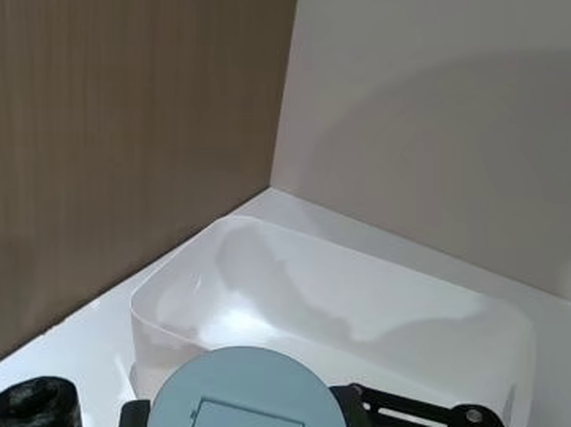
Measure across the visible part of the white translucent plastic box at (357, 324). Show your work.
True size ≈ 32.8 cm
Endpoints: (131, 299), (534, 344)
Size in the image = sqrt((534 - 131)^2 + (344 - 299)^2) = 406 px
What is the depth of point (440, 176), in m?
0.791
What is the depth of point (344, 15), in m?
0.785
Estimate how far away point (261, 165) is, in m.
0.897
